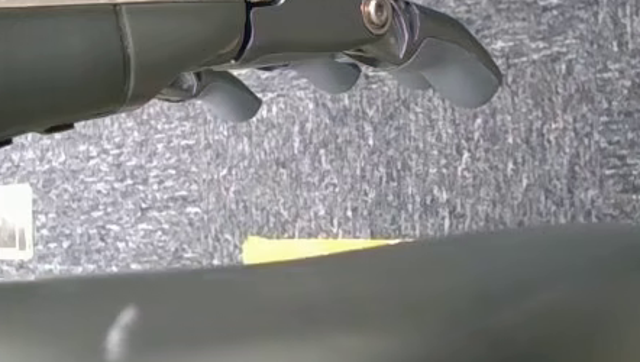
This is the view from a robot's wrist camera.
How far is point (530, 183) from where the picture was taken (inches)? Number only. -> 26.2
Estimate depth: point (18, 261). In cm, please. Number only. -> 109.8
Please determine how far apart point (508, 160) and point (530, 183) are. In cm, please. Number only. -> 3.4
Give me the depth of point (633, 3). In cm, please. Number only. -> 61.6
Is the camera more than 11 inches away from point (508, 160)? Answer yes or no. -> Yes.
